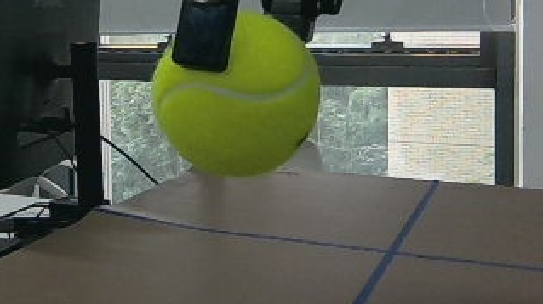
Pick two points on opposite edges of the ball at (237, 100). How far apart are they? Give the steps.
Actual size: about 6.8 cm
Edge pixels: (165, 137), (315, 61)
Size in pixels = sqrt((315 - 165)^2 + (137 - 61)^2) = 168 px
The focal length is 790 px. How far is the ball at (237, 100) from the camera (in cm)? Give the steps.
Depth = focal length * actual size / size in pixels = 790 * 6.8 / 168 = 32.0 cm
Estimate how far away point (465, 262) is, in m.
0.86
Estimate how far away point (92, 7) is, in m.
1.41
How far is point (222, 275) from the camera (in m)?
0.83
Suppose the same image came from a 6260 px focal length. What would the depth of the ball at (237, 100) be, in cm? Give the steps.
Depth = focal length * actual size / size in pixels = 6260 * 6.8 / 168 = 253.4 cm
